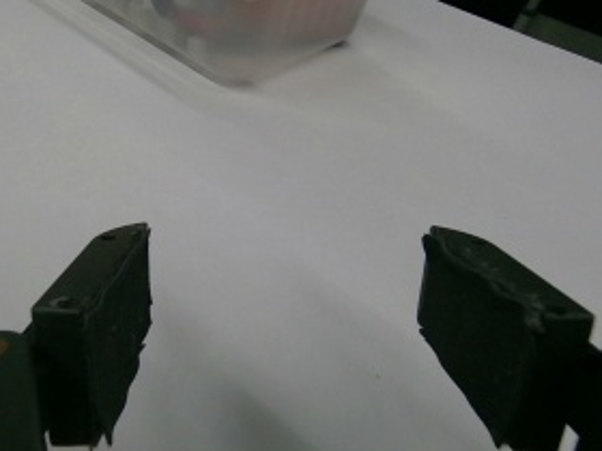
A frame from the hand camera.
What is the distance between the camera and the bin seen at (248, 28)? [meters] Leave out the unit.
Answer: 0.23
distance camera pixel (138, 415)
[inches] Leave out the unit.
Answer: 5
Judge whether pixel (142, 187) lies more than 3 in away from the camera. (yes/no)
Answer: Yes.
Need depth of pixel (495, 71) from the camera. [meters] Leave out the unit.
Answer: 0.34
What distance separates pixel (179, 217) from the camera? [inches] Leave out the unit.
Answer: 7
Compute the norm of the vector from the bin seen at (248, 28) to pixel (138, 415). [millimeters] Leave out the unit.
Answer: 184
